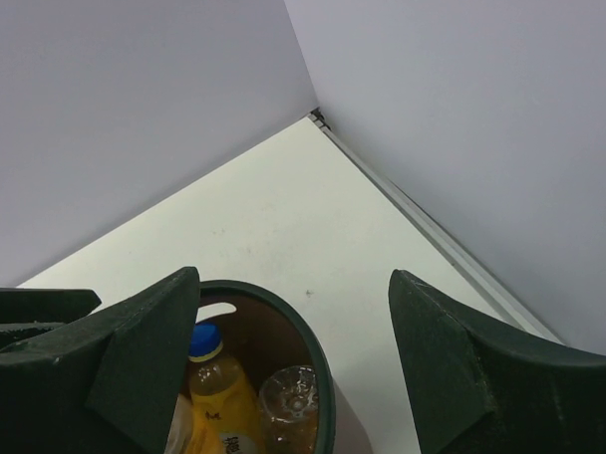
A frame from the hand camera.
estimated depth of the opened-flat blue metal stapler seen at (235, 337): can't see any opened-flat blue metal stapler
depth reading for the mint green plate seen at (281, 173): no mint green plate in this image
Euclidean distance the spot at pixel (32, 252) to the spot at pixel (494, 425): 90 centimeters
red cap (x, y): no red cap visible
